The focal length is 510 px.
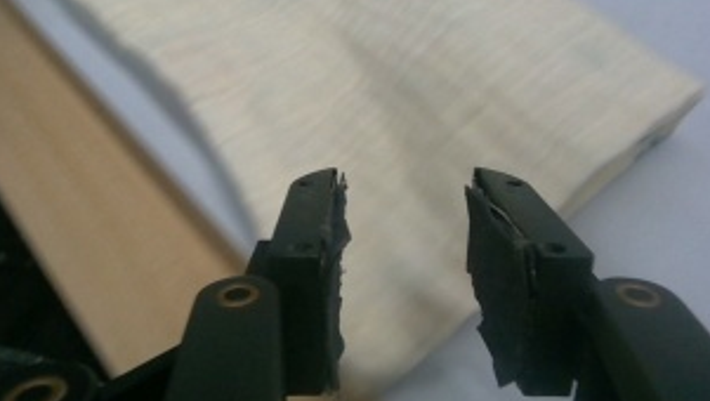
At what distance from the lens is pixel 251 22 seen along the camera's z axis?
8.43 inches

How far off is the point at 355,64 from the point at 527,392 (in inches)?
5.73

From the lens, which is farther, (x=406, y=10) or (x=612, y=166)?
(x=406, y=10)

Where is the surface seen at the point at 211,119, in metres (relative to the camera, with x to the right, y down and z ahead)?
(-0.054, -0.030, 0.191)

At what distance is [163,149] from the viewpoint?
0.189 metres

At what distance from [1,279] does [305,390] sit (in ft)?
0.858

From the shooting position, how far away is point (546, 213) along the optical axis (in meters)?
0.085

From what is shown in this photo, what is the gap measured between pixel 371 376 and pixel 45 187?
149 millimetres

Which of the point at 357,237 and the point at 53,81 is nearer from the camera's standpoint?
the point at 357,237

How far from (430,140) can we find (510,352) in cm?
10.4

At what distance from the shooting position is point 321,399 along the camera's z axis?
0.149 meters

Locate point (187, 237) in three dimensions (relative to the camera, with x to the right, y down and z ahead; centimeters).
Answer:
(-6.0, 1.3, 18.4)

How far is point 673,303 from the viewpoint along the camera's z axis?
6.7 centimetres

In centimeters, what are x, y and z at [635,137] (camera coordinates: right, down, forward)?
(8.8, -2.0, 15.8)

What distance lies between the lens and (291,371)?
0.078 m

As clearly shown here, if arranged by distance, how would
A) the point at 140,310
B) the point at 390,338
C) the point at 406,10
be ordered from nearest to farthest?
the point at 390,338, the point at 140,310, the point at 406,10

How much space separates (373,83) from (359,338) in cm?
9.4

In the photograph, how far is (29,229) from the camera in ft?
0.635

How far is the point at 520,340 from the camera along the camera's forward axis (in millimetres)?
77

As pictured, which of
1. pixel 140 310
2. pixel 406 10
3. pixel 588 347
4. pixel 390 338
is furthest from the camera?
pixel 406 10

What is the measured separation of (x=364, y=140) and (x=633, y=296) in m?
0.122

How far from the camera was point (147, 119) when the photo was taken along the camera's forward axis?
0.196 meters
